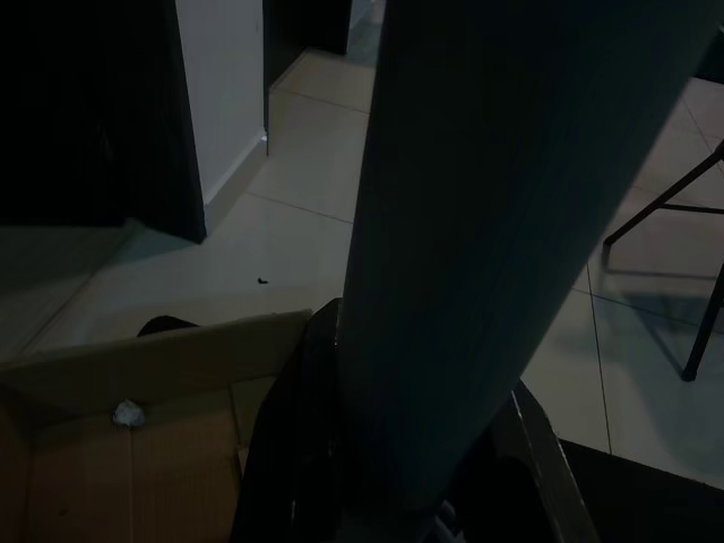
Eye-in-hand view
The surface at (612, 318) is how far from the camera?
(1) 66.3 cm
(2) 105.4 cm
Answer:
(2) 105.4 cm
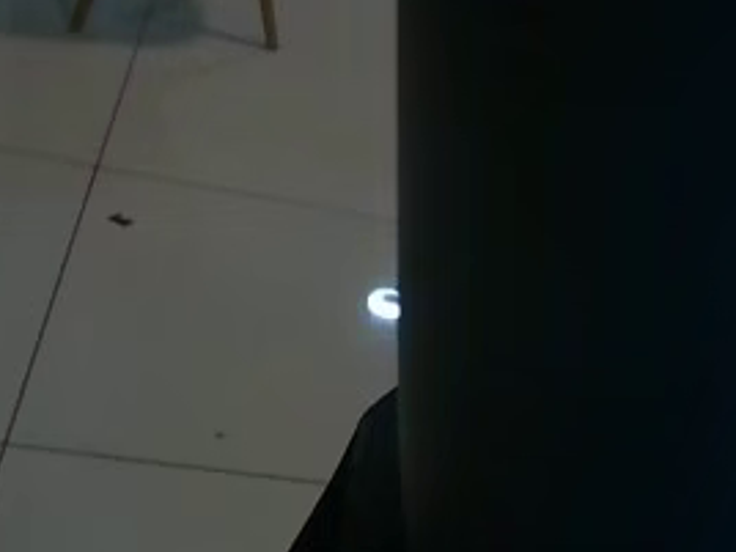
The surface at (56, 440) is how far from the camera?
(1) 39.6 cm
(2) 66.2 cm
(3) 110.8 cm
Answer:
(3) 110.8 cm
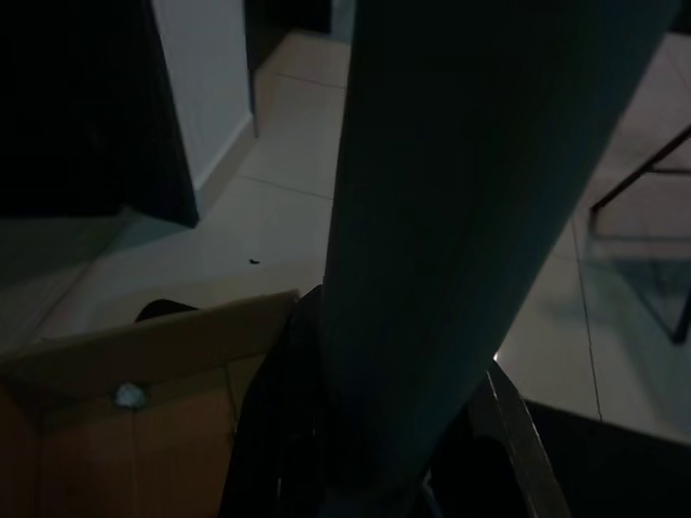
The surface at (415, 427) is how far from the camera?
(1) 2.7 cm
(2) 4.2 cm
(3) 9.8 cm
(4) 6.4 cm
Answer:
(4) 6.4 cm
